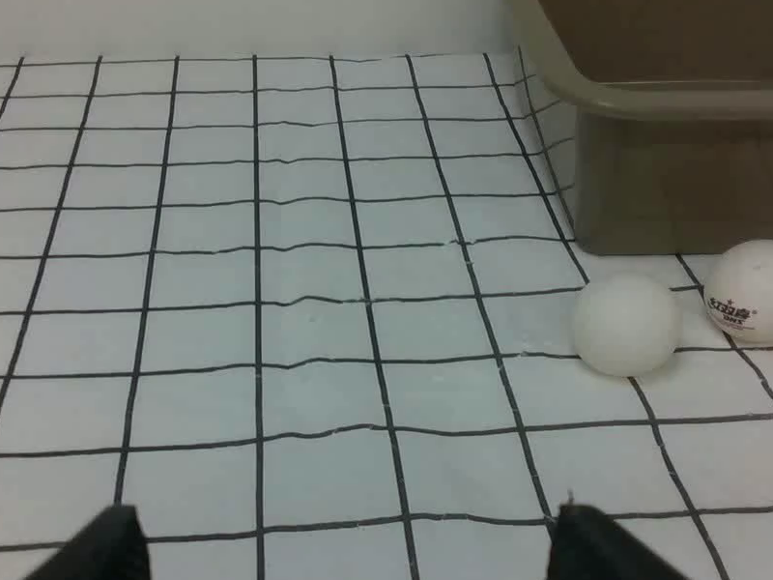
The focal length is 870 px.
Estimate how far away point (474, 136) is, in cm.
48.4
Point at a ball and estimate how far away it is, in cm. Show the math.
Location: (625, 316)
Edge pixels: (572, 324), (680, 324)
Size in the image = 680 - 572 = 108 px
Actual size: about 3.9 cm
Distance from the camera = focal length * actual size / size in the image = 870 * 3.9 / 108 = 31.4 cm
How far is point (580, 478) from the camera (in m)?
0.303
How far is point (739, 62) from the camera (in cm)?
51.9
